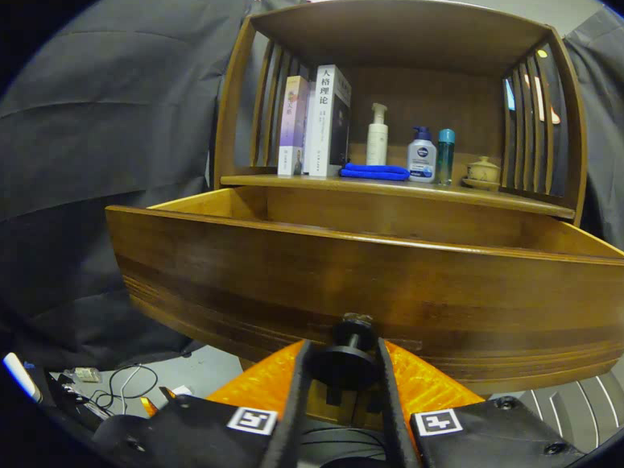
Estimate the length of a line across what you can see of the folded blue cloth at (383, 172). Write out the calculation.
Real size ≈ 13.8 cm
Endpoints: (340, 170), (410, 174)
Size in pixels = √((410 - 340)² + (174 - 170)²) = 70 px
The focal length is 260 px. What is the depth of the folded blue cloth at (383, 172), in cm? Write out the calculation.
Depth = focal length · real size / size in pixels = 260 · 13.8 / 70 = 51.3 cm
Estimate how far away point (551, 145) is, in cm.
32.7
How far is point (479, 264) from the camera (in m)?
0.131
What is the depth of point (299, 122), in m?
0.463
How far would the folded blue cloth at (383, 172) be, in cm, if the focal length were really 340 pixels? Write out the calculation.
Depth = focal length · real size / size in pixels = 340 · 13.8 / 70 = 67.0 cm
